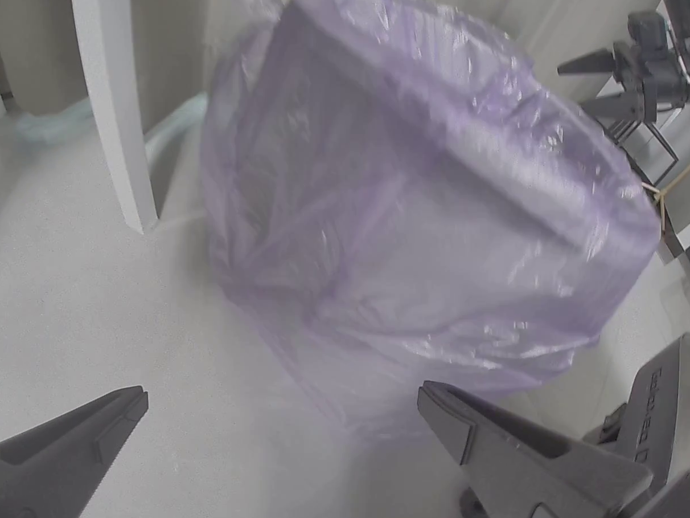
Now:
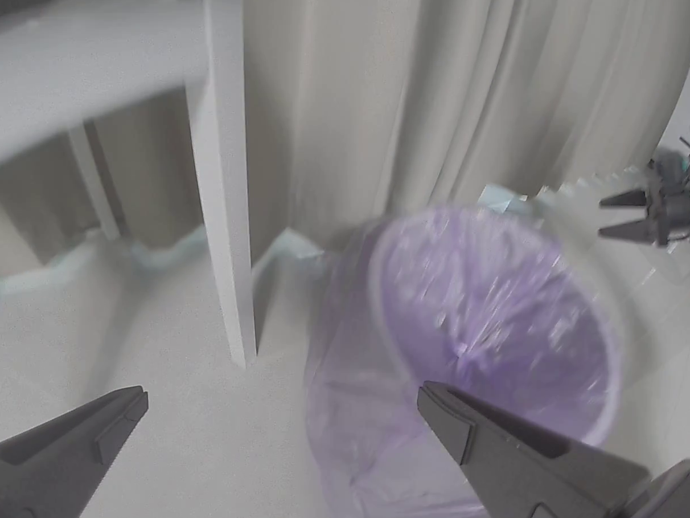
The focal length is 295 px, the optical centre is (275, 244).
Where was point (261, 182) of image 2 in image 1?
[168, 13]
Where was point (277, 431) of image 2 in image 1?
[184, 312]
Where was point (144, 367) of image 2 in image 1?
[19, 249]
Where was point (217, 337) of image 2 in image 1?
[109, 205]
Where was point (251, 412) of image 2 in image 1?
[149, 290]
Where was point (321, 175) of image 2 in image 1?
[243, 14]
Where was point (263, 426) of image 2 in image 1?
[166, 307]
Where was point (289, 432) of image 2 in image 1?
[200, 313]
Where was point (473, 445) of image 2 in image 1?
on the gripper
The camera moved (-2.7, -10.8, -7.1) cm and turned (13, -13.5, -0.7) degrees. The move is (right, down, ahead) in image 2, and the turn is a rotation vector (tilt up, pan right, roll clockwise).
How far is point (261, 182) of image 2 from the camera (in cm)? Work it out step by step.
In image 1: (168, 13)
Lens distortion: too large to triangulate
Depth ≈ 41.9 cm
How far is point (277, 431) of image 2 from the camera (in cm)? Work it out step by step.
In image 1: (184, 312)
Lens distortion: too large to triangulate
Depth ≈ 32.8 cm
